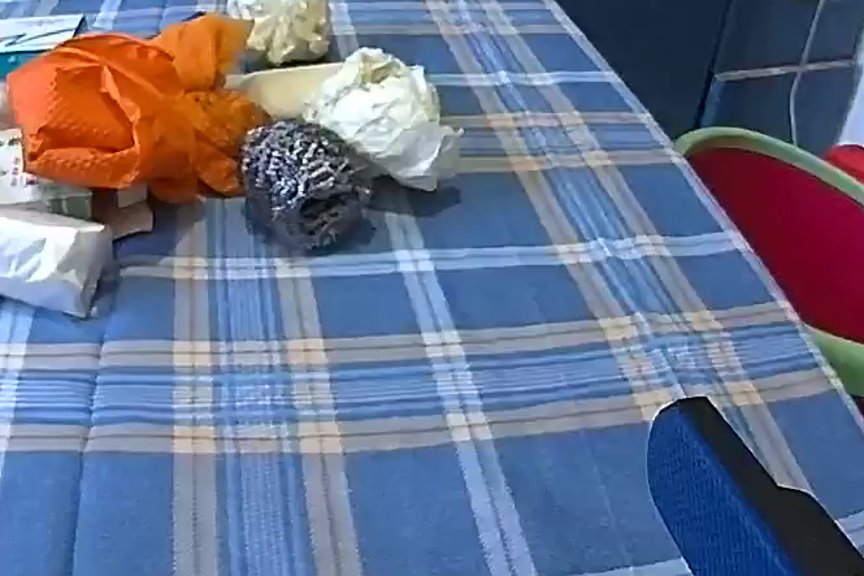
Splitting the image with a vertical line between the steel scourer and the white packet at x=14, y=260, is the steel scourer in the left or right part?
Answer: right
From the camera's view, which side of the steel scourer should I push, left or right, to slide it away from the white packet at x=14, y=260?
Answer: left
